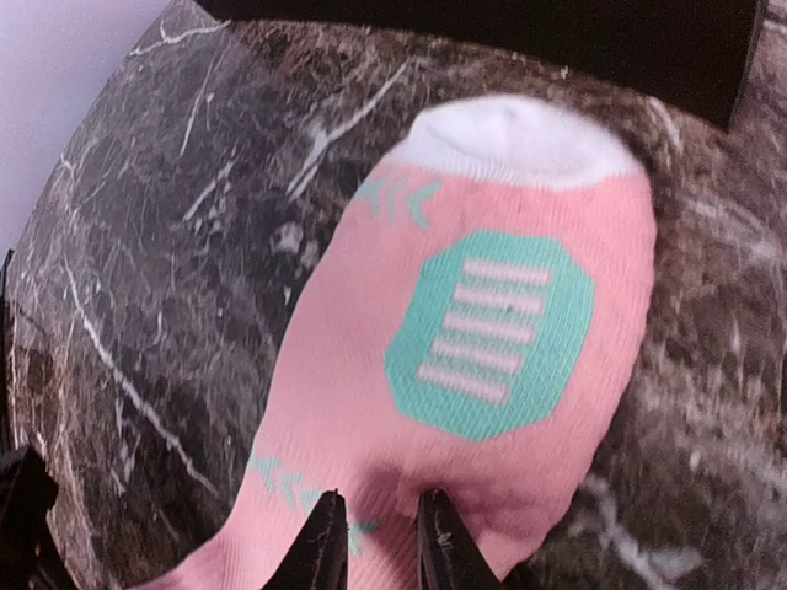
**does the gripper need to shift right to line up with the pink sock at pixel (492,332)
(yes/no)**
yes

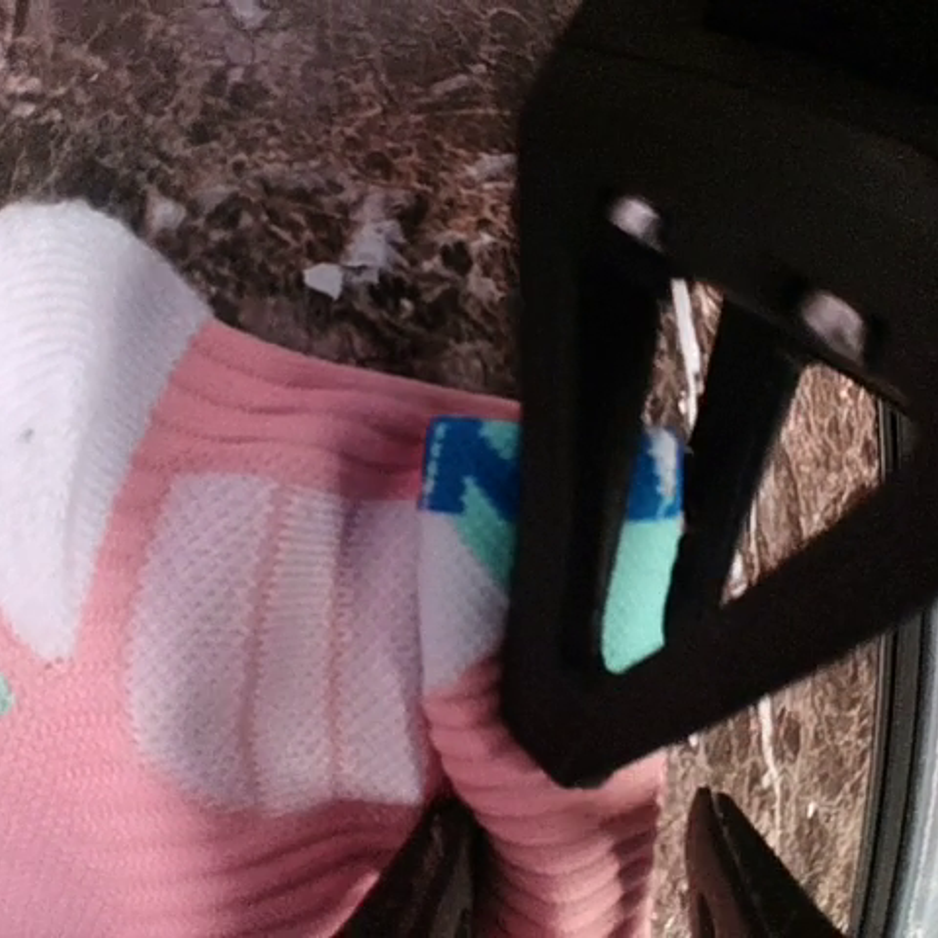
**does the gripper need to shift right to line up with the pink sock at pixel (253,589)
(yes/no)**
no

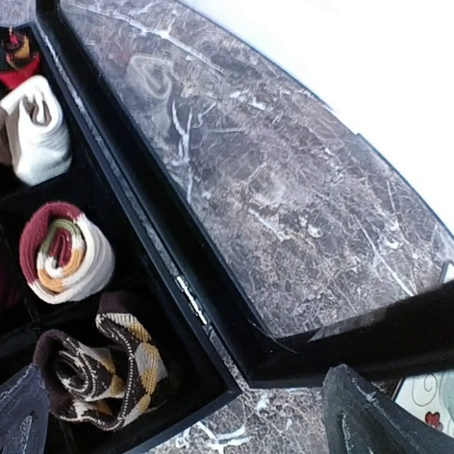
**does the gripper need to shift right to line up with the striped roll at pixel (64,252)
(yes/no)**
no

